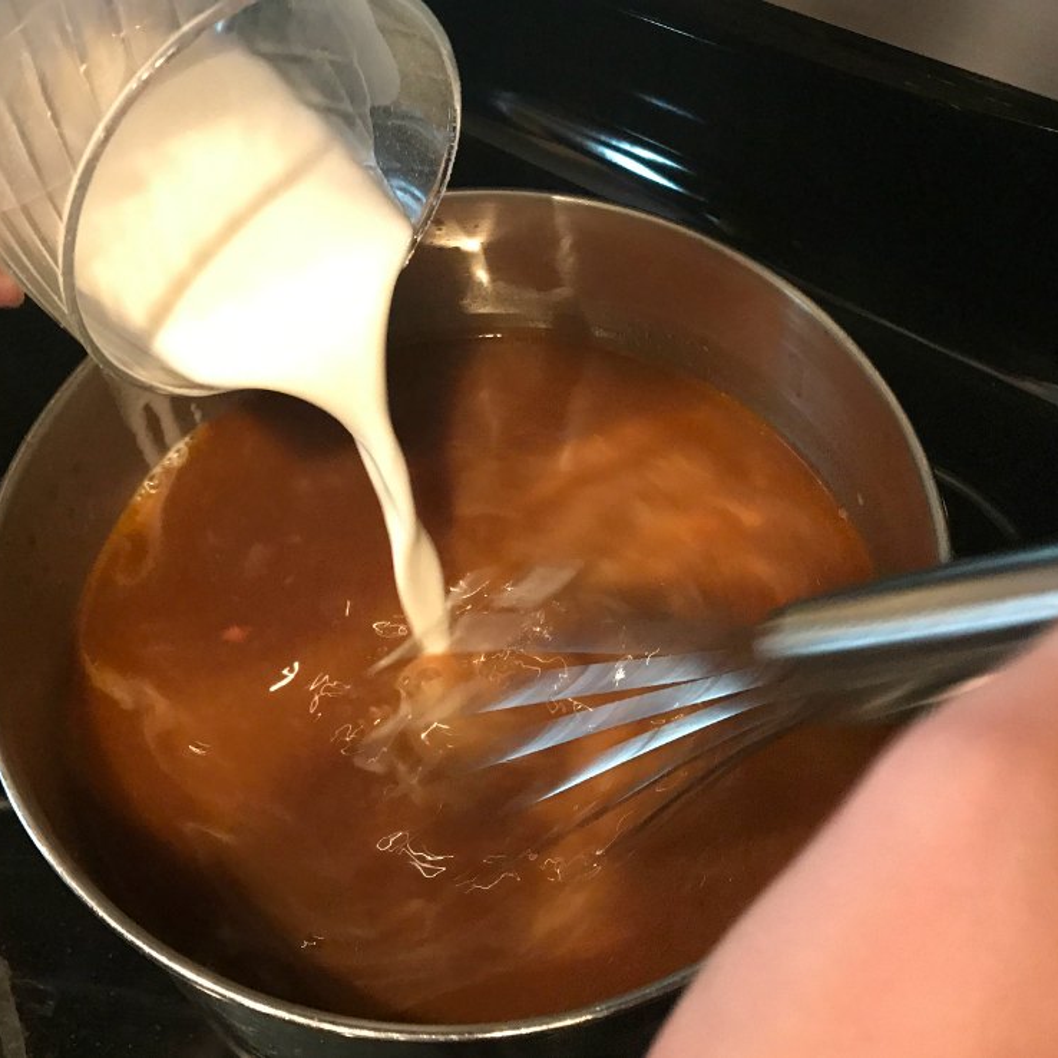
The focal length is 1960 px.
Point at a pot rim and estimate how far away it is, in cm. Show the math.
Location: (242, 991)
Opposite edges: (113, 926), (837, 324)
Apparent span = sqrt((837 - 113)^2 + (926 - 324)^2) = 942 px
True span ≈ 19.1 cm
Distance from the camera = focal length * true span / apparent span = 1960 * 19.1 / 942 = 39.7 cm
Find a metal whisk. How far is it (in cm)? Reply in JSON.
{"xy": [800, 667], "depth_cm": 38.2}
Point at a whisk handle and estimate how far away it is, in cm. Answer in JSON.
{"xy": [958, 599], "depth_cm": 31.6}
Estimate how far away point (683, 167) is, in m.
0.508
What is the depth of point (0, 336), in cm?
55.3
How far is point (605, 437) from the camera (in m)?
0.564
